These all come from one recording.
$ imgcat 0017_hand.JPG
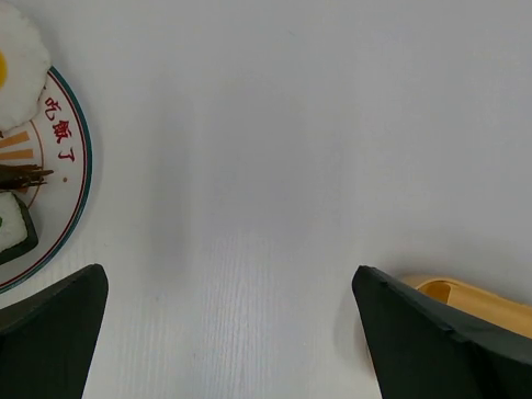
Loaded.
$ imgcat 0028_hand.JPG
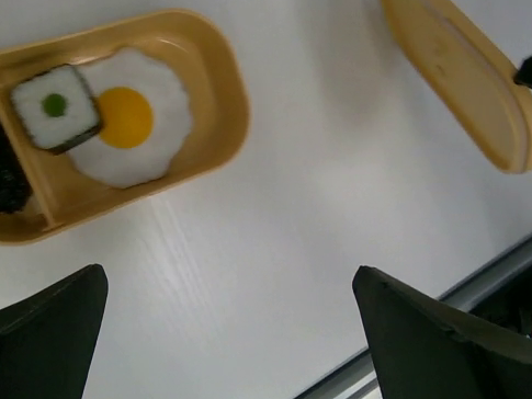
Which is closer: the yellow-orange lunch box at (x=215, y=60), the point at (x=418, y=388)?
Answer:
The point at (x=418, y=388)
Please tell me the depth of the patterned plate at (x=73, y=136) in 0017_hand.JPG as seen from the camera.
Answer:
About 30.5 centimetres
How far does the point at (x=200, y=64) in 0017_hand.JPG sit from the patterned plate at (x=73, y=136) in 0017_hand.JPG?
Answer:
About 11.7 centimetres
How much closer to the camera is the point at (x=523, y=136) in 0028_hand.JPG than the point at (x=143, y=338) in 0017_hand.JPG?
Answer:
7.6 centimetres
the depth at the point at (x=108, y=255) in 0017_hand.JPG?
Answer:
About 31.9 centimetres
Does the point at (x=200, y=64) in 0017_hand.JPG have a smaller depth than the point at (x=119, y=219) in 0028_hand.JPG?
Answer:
No
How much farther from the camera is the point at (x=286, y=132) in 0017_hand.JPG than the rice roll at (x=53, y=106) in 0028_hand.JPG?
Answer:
12.5 centimetres
